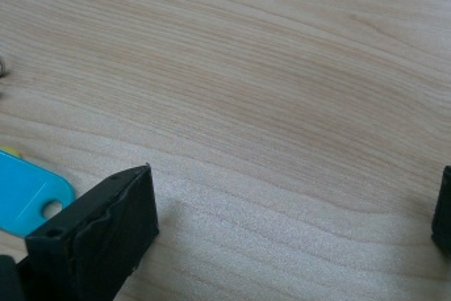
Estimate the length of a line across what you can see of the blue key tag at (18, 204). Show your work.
Real size ~ 2.3 cm
Opposite edges: (7, 232), (36, 164)
Apparent size = sqrt((36 - 7)**2 + (232 - 164)**2) = 74 px
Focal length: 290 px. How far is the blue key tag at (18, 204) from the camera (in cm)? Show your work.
Distance = focal length * real size / apparent size = 290 * 2.3 / 74 = 9.0 cm
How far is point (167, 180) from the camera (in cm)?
10.4
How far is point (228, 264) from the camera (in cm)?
9.2
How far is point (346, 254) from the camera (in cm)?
9.4
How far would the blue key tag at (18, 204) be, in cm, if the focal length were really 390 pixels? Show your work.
Distance = focal length * real size / apparent size = 390 * 2.3 / 74 = 12.1 cm
